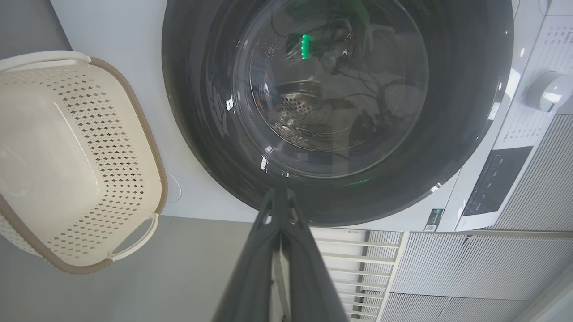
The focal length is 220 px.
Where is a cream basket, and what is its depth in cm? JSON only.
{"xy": [84, 182], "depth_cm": 41.9}
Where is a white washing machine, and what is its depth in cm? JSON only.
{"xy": [351, 101], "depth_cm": 35.5}
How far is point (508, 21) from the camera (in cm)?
23.4
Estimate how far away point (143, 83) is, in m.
0.377
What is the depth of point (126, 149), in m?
0.420
